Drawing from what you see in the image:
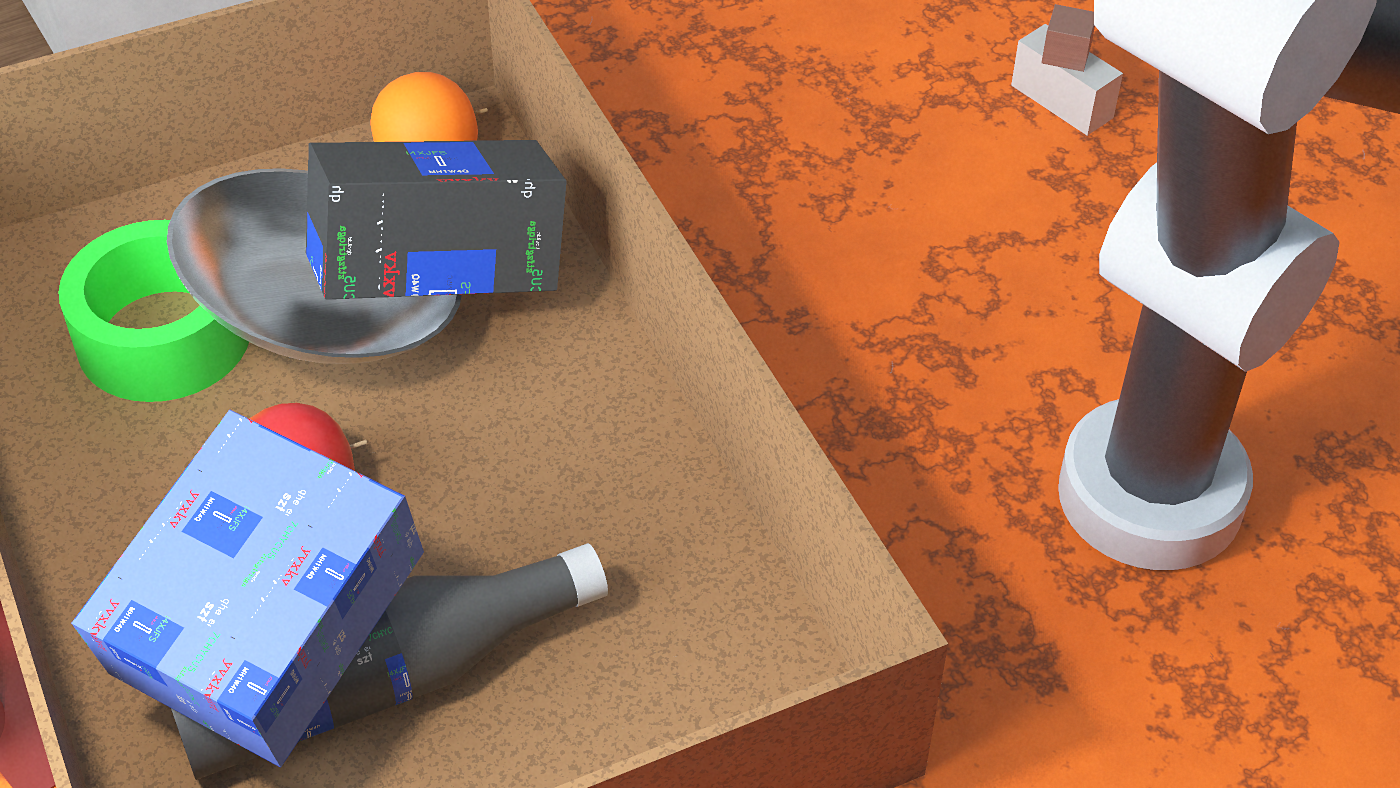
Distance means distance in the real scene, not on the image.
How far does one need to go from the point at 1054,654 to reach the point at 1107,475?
108 mm

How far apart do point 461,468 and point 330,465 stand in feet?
0.626

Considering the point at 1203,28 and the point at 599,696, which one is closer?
the point at 1203,28

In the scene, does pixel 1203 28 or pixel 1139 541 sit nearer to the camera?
pixel 1203 28

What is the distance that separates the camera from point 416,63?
137.1 cm

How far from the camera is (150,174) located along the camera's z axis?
1.340 meters

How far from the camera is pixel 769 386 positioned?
1081 mm

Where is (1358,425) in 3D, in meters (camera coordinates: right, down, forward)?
(0.390, 0.019, 1.225)

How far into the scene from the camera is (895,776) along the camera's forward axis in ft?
3.456

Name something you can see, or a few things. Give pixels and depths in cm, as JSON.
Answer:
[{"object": "cube", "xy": [1068, 38], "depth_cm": 135.7}]

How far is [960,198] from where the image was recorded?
4.428 feet

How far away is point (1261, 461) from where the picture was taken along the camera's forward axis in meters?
1.207

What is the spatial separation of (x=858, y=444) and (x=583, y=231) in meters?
0.241

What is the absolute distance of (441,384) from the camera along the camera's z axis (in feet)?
4.053

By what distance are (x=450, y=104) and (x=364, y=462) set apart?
0.250 metres

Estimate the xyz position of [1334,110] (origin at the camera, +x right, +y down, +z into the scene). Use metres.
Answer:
(0.433, -0.193, 1.410)

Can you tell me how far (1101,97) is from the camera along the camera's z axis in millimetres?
1372

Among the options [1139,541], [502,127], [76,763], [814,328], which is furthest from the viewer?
[502,127]
